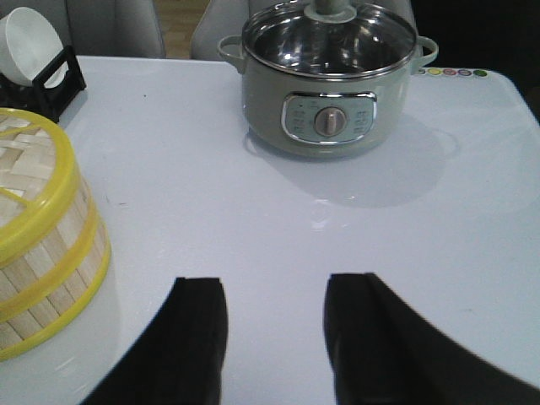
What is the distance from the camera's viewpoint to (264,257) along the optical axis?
0.481 meters

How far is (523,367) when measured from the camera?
39.2cm

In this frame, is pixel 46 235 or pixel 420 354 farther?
pixel 46 235

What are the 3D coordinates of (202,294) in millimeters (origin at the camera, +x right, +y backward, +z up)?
(-16, -103, -25)

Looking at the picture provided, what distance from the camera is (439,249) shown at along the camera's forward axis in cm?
49.1

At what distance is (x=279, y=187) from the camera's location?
0.566 meters

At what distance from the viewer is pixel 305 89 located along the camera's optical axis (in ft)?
1.673

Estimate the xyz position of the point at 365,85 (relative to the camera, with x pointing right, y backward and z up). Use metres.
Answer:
(0.120, -0.509, 0.131)

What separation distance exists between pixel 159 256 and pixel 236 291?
104mm

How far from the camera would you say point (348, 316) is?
0.307 ft

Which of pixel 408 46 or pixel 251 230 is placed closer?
pixel 251 230

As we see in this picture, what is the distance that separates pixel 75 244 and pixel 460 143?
0.547 metres

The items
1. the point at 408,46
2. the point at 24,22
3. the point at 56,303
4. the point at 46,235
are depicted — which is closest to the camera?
the point at 46,235

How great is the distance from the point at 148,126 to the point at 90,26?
42.3 centimetres

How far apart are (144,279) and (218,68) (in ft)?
1.563

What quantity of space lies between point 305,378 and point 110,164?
0.398 m

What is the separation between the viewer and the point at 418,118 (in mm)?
682

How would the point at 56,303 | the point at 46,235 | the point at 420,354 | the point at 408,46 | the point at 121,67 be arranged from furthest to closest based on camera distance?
1. the point at 121,67
2. the point at 408,46
3. the point at 56,303
4. the point at 46,235
5. the point at 420,354

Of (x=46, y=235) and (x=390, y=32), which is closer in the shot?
(x=46, y=235)

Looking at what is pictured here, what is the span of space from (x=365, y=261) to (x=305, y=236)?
75 millimetres

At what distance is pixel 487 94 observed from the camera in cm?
73.5

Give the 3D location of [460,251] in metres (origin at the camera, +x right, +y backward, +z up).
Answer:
(0.225, -0.489, -0.069)

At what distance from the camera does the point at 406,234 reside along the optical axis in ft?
1.665
